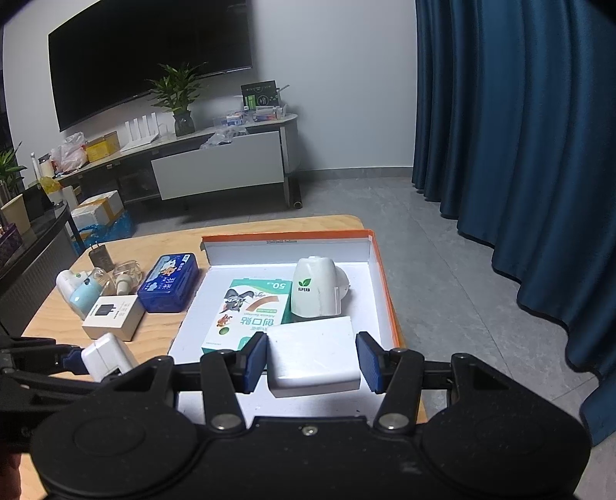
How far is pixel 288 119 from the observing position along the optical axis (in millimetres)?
1249

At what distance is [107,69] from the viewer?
1078 millimetres

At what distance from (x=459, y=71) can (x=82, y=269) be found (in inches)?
55.99

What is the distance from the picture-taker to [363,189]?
1631mm

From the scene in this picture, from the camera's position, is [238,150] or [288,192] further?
[288,192]

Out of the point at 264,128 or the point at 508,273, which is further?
the point at 264,128

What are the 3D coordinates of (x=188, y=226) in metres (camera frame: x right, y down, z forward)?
(-0.667, -0.243, 1.443)

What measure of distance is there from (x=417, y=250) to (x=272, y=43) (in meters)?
1.36

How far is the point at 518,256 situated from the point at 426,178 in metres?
0.73

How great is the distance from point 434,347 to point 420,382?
0.75 metres

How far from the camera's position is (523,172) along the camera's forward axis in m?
0.71

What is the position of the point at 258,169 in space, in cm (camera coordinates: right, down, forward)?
(-23.8, -45.6, 122.0)

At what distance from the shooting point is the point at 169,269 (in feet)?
1.12

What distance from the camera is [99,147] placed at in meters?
1.32

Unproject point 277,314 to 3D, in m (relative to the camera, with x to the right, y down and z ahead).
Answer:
(-0.032, 0.040, 0.267)

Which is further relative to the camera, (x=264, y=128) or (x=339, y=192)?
(x=339, y=192)

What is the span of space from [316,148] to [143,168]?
40.83 inches

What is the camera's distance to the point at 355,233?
13.99 inches

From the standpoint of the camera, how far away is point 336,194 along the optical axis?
1592mm

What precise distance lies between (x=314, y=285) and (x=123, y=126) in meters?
1.94

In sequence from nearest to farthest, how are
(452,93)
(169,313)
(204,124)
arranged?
(169,313), (452,93), (204,124)

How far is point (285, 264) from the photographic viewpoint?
381mm

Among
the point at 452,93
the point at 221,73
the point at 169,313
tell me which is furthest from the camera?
the point at 221,73
